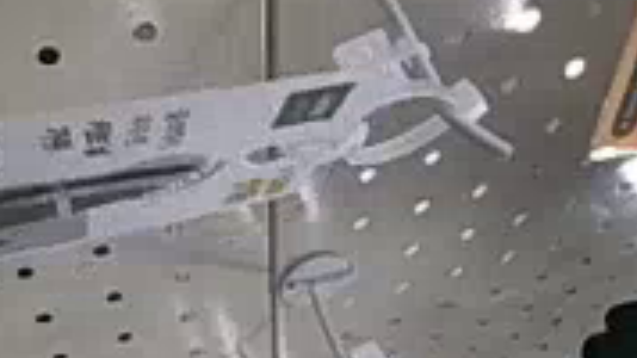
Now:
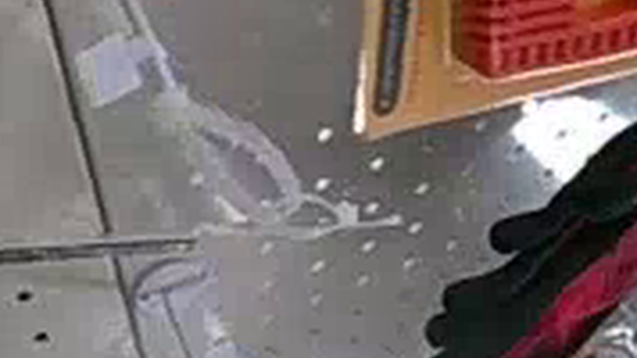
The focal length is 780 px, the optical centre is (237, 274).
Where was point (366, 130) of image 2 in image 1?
[597, 151]
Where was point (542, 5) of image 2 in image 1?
out of view
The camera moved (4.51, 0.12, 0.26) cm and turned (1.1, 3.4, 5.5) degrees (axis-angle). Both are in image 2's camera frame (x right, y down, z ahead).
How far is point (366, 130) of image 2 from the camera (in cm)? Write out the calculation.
In image 1: (597, 151)
Lens distortion: small
Without the rotation = (597, 151) rotated by (-1.1, -3.4, -5.5) degrees = (529, 138)
Shift in x = 529 - 366 = 163 px
Pixels from centre = 529 - 237 = 292 px
Depth = (focal length · move right - pixels from centre · move ahead) / shift = (780 · 4.51 - 292 · 0.26) / 163 = (3517.8 - 75.92) / 163 = 3441.88 / 163 = 21.1 cm
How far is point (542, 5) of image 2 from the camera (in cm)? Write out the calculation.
In image 1: out of view, so can't triangulate
Estimated depth ≈ 19.4 cm
